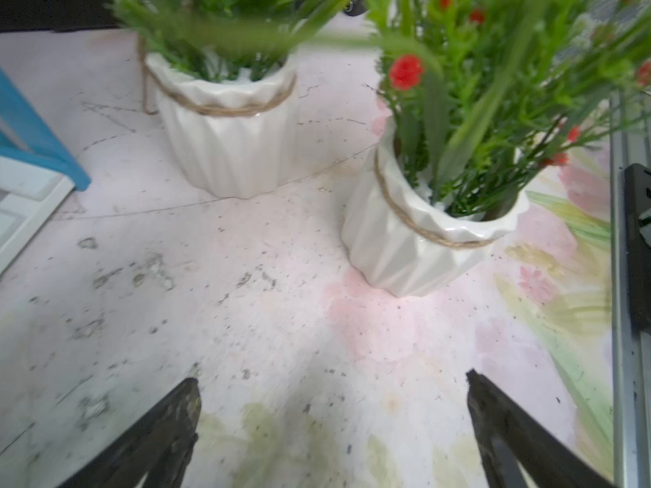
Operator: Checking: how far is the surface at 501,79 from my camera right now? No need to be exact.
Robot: 8 cm.
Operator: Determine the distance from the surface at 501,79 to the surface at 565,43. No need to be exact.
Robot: 2 cm.
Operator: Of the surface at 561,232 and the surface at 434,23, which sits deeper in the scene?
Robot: The surface at 561,232.
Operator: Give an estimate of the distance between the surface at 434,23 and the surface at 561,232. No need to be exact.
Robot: 25 cm.
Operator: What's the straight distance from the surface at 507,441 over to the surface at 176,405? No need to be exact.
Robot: 9 cm.
